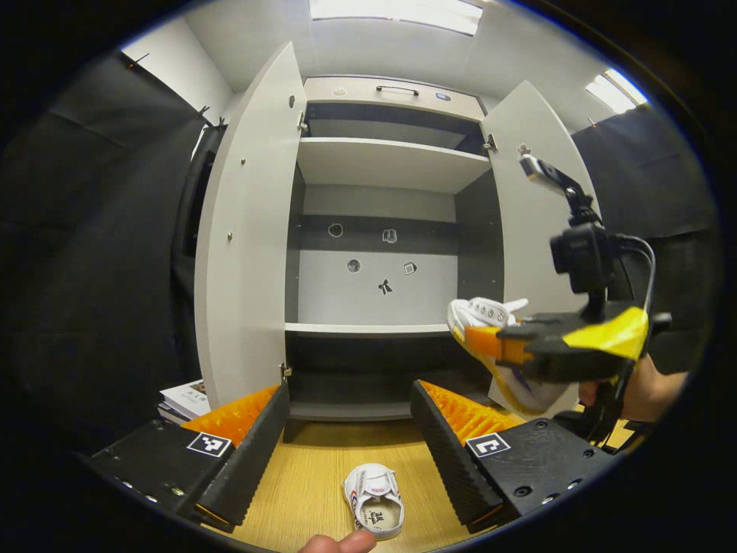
Query: Could you check which is nearer to the camera, the surface at <322, 294> or the worktop @ <330, 460>?
Result: worktop @ <330, 460>
Query: From the camera, how far is the surface at <178, 193> (cm)?
Result: 70.1
Query: Give the depth of the surface at <345, 110> relative to the camera. (Unit: cm)
Result: 49.2
Query: Camera-to-surface at <477, 169> range (cm)?
Result: 52.1
Query: Give me the range from the camera to the surface at <375, 211>. (Unit: cm)
Result: 70.9
Query: Hey, which is nearer the camera, the surface at <528, 240> or the surface at <335, 139>?
Result: surface at <528, 240>
